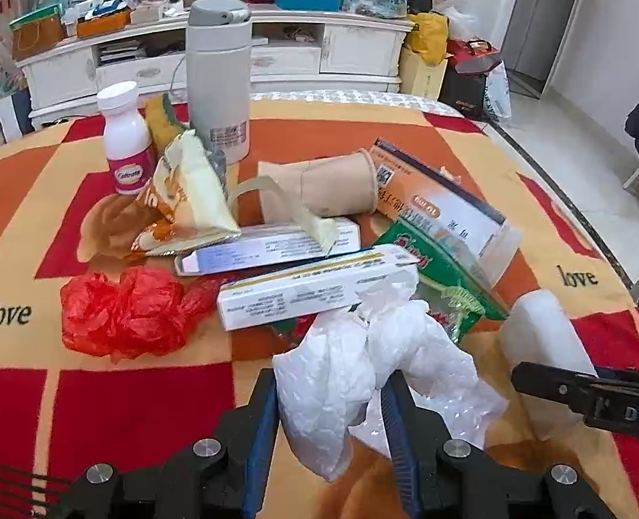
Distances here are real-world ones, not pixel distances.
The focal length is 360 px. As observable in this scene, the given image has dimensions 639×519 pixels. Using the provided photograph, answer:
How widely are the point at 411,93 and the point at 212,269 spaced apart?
5.769 feet

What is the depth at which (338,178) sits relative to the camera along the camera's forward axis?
0.252 meters

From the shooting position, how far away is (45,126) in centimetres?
134.7

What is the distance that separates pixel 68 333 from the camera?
0.154m

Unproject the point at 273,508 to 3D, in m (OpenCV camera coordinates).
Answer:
(-0.024, 0.123, 0.150)

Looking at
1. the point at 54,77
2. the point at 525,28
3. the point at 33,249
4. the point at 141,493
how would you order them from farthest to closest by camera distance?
the point at 525,28 → the point at 54,77 → the point at 33,249 → the point at 141,493

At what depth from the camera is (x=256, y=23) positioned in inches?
58.23

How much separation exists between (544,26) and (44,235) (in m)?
4.332

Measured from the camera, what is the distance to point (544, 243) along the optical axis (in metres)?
0.317

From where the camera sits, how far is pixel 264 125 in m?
0.418

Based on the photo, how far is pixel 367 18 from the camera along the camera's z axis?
1374 millimetres

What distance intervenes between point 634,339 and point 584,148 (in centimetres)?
246.5

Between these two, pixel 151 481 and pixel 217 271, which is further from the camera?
pixel 217 271

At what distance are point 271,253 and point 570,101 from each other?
11.241 feet

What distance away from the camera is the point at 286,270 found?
22.5 cm

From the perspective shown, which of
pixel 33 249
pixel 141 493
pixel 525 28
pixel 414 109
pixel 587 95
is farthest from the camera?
pixel 525 28

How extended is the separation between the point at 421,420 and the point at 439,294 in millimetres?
155

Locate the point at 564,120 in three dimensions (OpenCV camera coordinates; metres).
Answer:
(1.986, -1.205, 2.340)

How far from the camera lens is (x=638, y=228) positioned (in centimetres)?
136.9

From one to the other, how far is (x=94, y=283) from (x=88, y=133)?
351 millimetres

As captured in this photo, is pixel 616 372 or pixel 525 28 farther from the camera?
pixel 525 28

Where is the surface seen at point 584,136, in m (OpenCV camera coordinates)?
(2.039, -1.019, 2.166)

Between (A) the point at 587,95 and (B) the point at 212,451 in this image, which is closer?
(B) the point at 212,451
